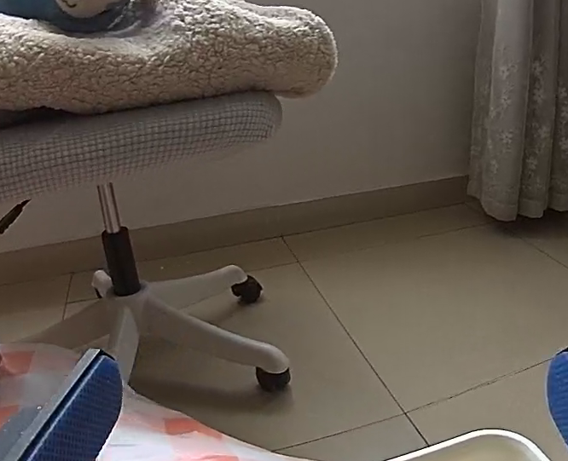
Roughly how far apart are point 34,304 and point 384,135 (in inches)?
41.72

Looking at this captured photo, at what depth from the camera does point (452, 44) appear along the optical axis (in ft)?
4.67

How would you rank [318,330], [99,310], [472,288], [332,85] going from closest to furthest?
[99,310]
[318,330]
[472,288]
[332,85]

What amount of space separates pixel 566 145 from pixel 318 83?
3.066 feet

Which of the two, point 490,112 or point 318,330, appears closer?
point 318,330

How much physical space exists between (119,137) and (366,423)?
564mm

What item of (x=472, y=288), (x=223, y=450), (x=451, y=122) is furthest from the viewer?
(x=451, y=122)

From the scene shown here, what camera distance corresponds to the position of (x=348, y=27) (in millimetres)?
1335

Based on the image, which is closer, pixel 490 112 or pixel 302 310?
pixel 302 310

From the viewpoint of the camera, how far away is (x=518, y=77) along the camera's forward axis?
118.3cm

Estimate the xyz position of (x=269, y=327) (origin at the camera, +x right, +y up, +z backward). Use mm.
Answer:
(-30, -199, -1071)

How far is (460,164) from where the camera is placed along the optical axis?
1568 millimetres

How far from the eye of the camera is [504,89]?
1215mm

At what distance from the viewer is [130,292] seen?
0.90 metres

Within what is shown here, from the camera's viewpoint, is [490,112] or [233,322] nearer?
[233,322]

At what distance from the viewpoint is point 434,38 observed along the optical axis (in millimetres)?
1403

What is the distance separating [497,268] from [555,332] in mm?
283

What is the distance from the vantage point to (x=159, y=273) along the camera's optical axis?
52.35 inches

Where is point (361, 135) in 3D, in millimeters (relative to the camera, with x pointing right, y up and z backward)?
(216, 269, -1454)

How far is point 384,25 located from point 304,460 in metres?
1.20

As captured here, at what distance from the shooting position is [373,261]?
4.250ft

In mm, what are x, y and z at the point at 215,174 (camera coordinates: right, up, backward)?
(-184, 148, -1389)

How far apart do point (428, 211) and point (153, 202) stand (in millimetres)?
802
